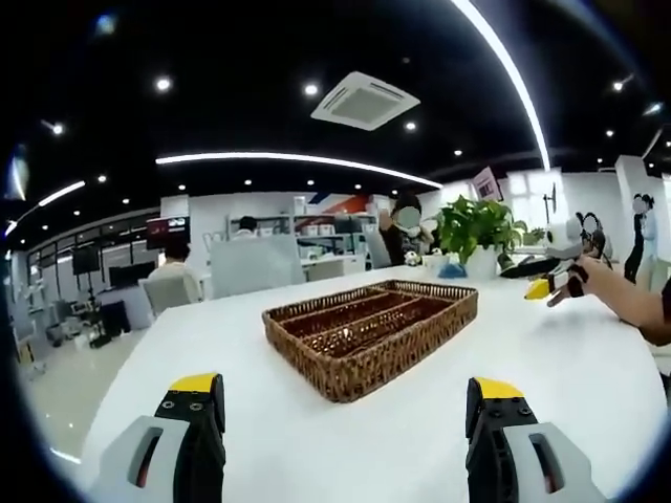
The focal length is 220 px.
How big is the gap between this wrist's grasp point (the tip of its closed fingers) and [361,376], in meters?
0.097

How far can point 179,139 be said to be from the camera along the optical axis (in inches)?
82.45

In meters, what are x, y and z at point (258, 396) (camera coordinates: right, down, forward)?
(-0.101, 0.140, 0.207)

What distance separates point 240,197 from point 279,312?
5641 mm

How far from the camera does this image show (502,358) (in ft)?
0.718

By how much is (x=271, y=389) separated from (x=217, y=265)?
885mm

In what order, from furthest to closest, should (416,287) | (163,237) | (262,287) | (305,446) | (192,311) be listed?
(163,237), (262,287), (192,311), (416,287), (305,446)

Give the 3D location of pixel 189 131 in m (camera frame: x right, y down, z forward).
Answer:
(-2.217, -1.967, 2.007)

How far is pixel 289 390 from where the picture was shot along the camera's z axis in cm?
22.2

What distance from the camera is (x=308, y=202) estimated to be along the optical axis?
19.473ft

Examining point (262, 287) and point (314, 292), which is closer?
point (314, 292)

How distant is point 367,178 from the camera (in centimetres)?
564.2

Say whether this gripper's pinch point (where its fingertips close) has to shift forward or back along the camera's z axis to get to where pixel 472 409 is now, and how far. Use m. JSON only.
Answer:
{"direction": "back", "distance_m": 0.048}

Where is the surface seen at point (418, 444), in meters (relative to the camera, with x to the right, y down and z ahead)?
(0.056, 0.136, 0.129)

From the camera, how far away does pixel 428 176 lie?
4808mm

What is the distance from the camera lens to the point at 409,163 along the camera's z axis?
4401 millimetres

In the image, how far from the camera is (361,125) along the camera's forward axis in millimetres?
2407

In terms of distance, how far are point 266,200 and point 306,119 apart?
324.1cm

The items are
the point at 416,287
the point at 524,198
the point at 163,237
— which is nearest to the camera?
the point at 416,287

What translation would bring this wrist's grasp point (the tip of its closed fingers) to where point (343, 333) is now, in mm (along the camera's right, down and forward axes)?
(-4, 34, 171)

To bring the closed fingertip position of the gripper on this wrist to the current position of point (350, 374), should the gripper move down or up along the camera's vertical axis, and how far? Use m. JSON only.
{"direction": "down", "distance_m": 0.047}

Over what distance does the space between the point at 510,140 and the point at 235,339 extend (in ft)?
15.528

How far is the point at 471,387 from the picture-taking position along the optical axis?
0.301 ft

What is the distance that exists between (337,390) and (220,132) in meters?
3.532

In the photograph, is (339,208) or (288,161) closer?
(288,161)

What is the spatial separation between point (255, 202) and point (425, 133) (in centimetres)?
432.5

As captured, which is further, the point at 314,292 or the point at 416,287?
the point at 314,292
